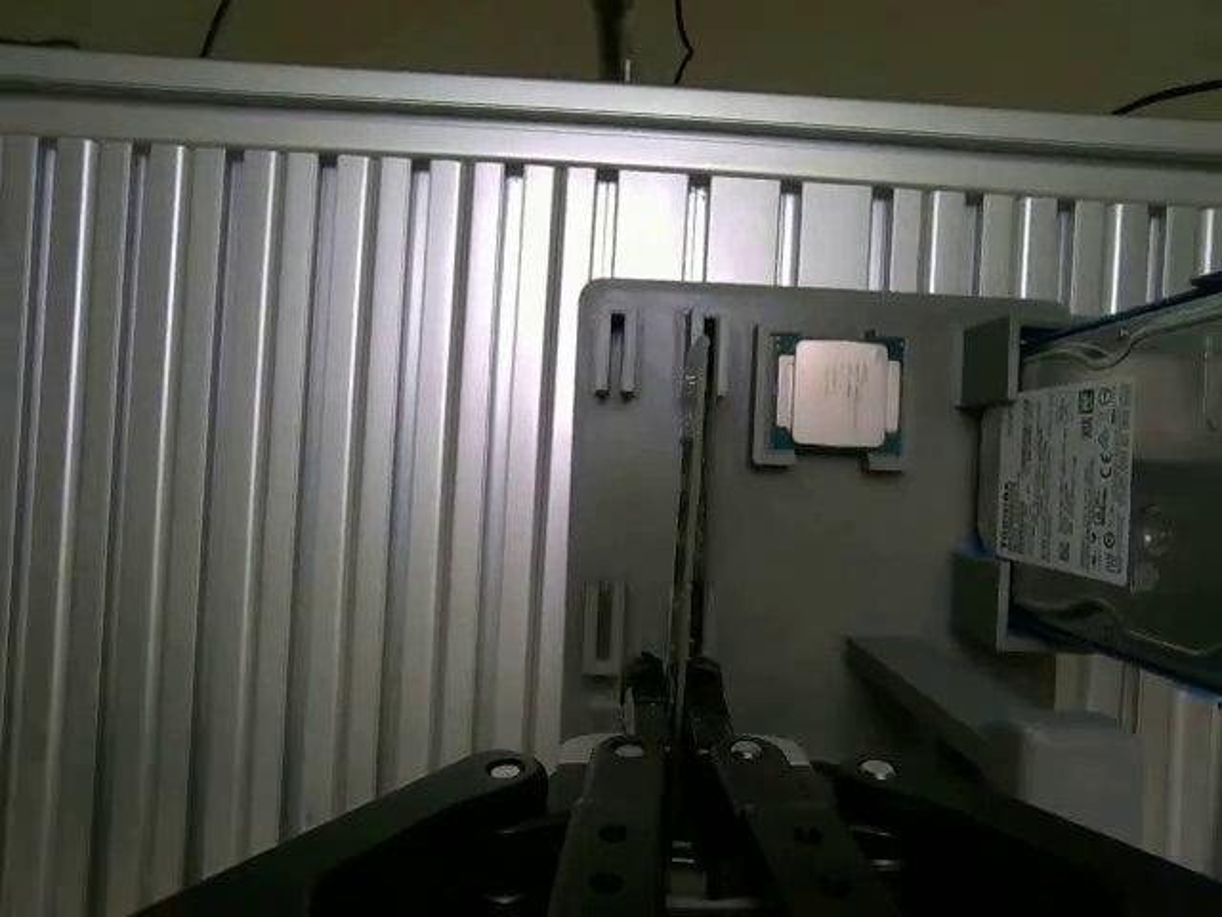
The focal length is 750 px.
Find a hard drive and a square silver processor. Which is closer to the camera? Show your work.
Hard drive: pixel (1093, 480), depth ≈ 22.9 cm
Square silver processor: pixel (839, 394), depth ≈ 29.6 cm
Depths: 22.9 < 29.6
Answer: hard drive
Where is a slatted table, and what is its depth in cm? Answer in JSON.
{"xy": [287, 499], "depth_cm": 31.4}
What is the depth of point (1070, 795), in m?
0.172
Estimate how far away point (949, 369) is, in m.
0.309
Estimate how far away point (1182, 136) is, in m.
0.315
